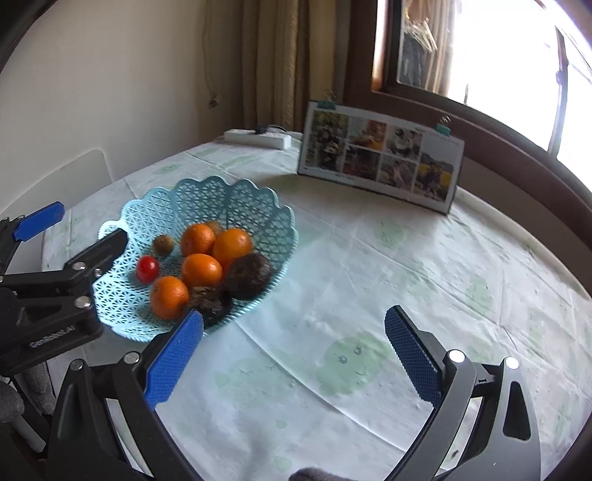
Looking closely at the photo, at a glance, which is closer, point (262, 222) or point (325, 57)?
point (262, 222)

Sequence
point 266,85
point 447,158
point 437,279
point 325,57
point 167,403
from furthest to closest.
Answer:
point 266,85 → point 325,57 → point 447,158 → point 437,279 → point 167,403

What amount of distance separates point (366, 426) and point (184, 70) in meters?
1.018

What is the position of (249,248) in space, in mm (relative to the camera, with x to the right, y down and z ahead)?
(-44, 5, 220)

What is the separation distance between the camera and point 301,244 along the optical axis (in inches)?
10.61

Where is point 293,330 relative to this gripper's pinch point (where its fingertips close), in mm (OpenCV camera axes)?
(-1, 38, 56)

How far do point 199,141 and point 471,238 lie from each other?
95.0 centimetres

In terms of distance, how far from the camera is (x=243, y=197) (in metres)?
0.266

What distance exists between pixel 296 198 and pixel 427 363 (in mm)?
310

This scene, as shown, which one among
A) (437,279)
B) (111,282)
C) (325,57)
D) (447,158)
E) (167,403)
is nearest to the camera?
(167,403)

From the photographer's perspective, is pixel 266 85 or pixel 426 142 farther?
pixel 266 85

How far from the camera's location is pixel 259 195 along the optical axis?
0.254m

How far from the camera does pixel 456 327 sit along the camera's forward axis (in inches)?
7.19

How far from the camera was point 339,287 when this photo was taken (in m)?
0.223

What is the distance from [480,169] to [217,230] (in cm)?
76.4

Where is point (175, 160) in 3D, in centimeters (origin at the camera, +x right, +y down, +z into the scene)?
(-28.9, -20.3, 47.5)

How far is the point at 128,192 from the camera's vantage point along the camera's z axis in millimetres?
361

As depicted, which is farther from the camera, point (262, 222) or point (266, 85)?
point (266, 85)

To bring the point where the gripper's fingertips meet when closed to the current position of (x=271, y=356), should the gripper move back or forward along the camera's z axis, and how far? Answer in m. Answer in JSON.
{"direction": "forward", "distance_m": 0.038}

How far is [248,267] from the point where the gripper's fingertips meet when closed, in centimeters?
5.4

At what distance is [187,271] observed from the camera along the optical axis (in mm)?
185

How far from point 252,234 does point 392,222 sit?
0.667ft

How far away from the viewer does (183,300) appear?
0.167 m

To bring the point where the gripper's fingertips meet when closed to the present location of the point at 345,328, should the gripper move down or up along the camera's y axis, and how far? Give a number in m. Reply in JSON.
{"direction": "down", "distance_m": 0.038}

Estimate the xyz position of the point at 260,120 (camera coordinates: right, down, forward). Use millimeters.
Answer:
(-139, -515, 839)

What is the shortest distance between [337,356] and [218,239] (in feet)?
0.511

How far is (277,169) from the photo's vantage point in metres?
0.432
